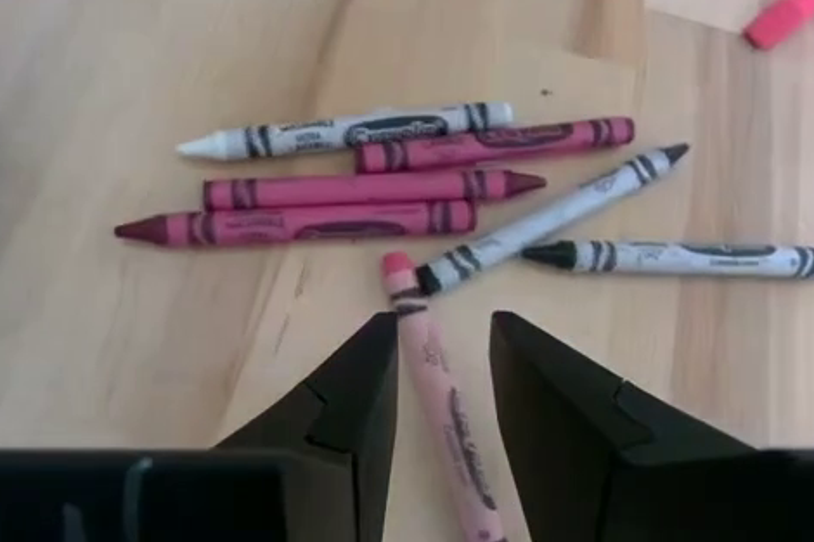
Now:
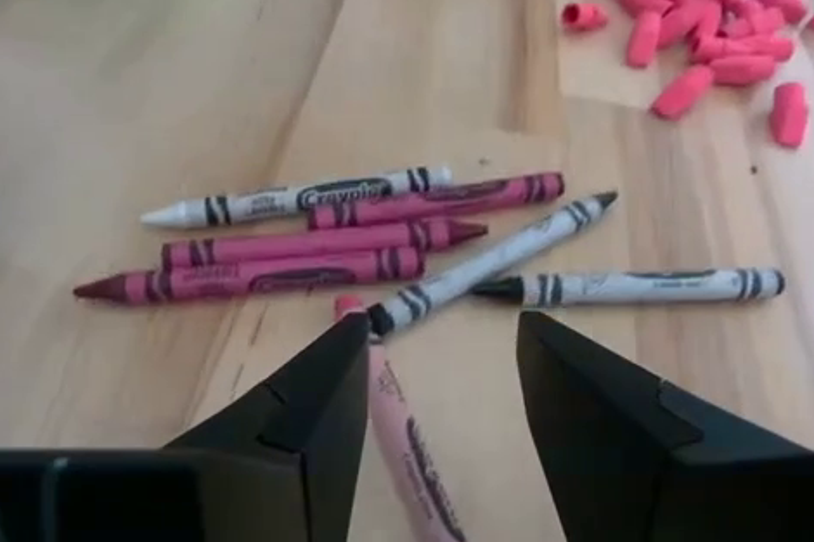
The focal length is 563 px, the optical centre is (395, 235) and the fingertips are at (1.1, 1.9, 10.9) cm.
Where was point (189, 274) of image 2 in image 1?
[233, 222]
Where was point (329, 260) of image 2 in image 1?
[378, 213]
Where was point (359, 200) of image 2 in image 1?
[411, 140]
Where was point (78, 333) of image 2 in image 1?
[121, 271]
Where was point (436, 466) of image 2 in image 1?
[474, 437]
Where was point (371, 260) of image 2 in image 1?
[421, 215]
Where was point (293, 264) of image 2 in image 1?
[340, 215]
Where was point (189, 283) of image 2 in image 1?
[233, 230]
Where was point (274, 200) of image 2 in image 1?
[320, 136]
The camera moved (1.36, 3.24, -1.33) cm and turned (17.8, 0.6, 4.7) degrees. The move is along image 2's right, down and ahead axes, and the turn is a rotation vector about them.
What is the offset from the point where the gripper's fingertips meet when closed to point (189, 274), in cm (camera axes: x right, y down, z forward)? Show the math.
Same point in image 1: (233, 222)
Lens distortion: small
With the camera's turn undone = (233, 222) rotated by (-17.8, -0.6, -4.7) degrees = (226, 416)
Shift in y = 416 - 274 = 142 px
Pixels from centre = 416 - 235 = 181 px
Depth = (focal length × move down - pixels from centre × move ahead) / shift = (563 × 3.24 - 181 × (-1.33)) / 142 = (1824.12 - (-240.73)) / 142 = 2064.85 / 142 = 14.5 cm
Right of the camera = (x - centre x) × depth / focal length = (189 - 395) × 14.5 / 563 = -5.3 cm
Down from the camera = (y - centre y) × depth / focal length = (274 - 235) × 14.5 / 563 = 1.0 cm
From the fingertips = (right, down, depth) - fingertips = (-5.3, 1.0, 14.5) - (1.1, 1.9, 10.9) = (-6.4, -0.9, 3.6) cm
Between the fingers? no
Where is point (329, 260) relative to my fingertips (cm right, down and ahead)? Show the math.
Same point in image 1: (378, 213)
Lens distortion: small
With the camera's turn undone = (378, 213) rotated by (-17.8, -0.6, -4.7) degrees = (377, 393)
Shift in y = 393 - 260 = 133 px
Pixels from centre = 393 - 235 = 158 px
Depth = (focal length × move down - pixels from centre × move ahead) / shift = (563 × 3.24 - 158 × (-1.33)) / 133 = (1824.12 - (-210.14)) / 133 = 2034.26 / 133 = 15.3 cm
Right of the camera = (x - centre x) × depth / focal length = (329 - 395) × 15.3 / 563 = -1.8 cm
Down from the camera = (y - centre y) × depth / focal length = (260 - 235) × 15.3 / 563 = 0.7 cm
From the fingertips = (right, down, depth) - fingertips = (-1.8, 0.7, 15.3) - (1.1, 1.9, 10.9) = (-2.9, -1.2, 4.4) cm
Between the fingers? no
